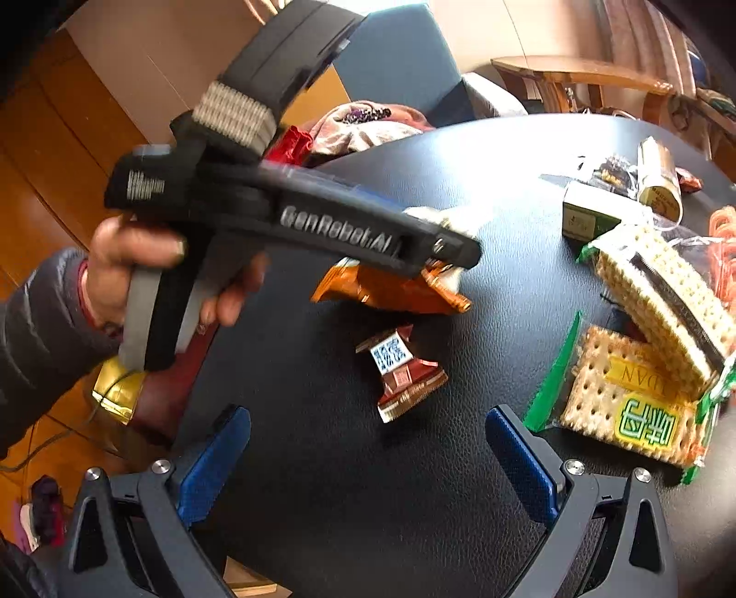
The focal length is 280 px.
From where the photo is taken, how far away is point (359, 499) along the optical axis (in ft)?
0.432

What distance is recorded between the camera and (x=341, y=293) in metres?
0.193

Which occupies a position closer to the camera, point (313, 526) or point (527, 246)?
point (313, 526)

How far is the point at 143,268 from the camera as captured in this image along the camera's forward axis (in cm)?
9.6

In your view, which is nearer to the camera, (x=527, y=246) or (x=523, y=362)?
(x=523, y=362)

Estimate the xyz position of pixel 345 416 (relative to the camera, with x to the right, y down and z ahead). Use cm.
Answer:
(-1.3, 5.7, 16.5)

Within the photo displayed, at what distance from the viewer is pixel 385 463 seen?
0.139 meters

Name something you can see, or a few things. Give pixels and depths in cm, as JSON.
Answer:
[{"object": "chocolate packet", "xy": [400, 372], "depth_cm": 14.1}, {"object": "muffin packet", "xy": [391, 289], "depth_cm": 16.8}]

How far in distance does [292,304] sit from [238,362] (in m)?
0.074

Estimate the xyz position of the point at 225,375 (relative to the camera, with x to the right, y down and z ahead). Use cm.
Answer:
(-13.2, 4.9, 23.8)

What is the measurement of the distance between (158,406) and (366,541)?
0.713 ft

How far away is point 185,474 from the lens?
0.197ft

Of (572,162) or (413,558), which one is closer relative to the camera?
(413,558)

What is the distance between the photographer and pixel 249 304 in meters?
0.287

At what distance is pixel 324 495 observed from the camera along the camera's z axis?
0.459ft

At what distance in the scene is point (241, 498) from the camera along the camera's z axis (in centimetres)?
15.8

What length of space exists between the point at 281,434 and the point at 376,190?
0.913ft

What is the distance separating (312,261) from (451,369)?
7.24 inches
